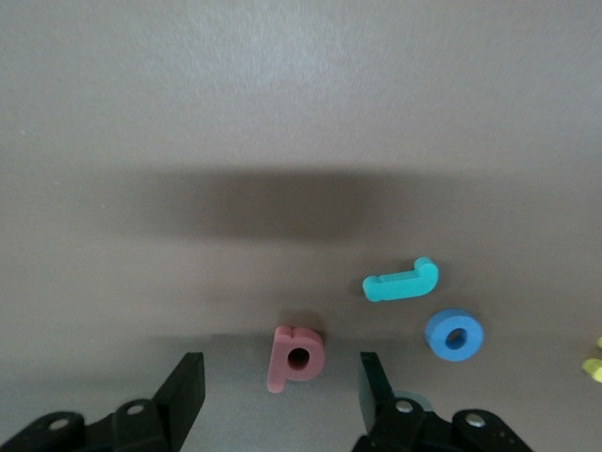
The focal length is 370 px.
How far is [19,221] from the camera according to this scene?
0.152 meters

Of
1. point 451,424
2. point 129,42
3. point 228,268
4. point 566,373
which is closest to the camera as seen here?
point 451,424

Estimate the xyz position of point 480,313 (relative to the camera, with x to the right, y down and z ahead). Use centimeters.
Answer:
(8.5, 4.0, 17.4)

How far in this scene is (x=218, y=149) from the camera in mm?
148

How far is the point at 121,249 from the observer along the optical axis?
0.157 metres

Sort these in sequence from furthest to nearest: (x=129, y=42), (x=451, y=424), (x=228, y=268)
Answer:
(x=228, y=268), (x=129, y=42), (x=451, y=424)

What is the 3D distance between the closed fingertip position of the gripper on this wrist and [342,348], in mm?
32

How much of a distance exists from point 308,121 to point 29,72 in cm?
10.7

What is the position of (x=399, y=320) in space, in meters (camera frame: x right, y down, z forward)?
(0.045, 0.043, 0.173)

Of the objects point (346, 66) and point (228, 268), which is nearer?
point (346, 66)

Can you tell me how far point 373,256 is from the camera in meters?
0.164

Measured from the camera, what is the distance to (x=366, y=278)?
0.166 m

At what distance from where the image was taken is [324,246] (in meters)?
0.161

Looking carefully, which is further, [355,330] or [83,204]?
[355,330]

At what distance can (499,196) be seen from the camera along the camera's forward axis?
0.519ft

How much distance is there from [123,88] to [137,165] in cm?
3.0

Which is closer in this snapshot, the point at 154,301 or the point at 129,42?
the point at 129,42

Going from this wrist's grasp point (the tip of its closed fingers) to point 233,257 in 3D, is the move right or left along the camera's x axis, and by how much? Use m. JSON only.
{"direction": "left", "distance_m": 0.021}

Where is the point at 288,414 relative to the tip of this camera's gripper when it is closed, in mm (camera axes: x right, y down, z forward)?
(2, 32, 21)

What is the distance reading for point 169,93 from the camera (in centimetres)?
14.1

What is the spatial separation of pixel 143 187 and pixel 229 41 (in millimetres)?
67

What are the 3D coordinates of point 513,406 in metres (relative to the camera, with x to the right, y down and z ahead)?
(0.111, 0.093, 0.191)

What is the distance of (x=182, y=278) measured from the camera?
16.2cm

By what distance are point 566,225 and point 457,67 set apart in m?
0.088

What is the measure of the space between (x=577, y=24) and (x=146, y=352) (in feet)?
0.751

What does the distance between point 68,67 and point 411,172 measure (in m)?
0.141

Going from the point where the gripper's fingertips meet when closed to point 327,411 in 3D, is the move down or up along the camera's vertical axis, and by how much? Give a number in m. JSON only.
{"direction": "down", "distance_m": 0.030}
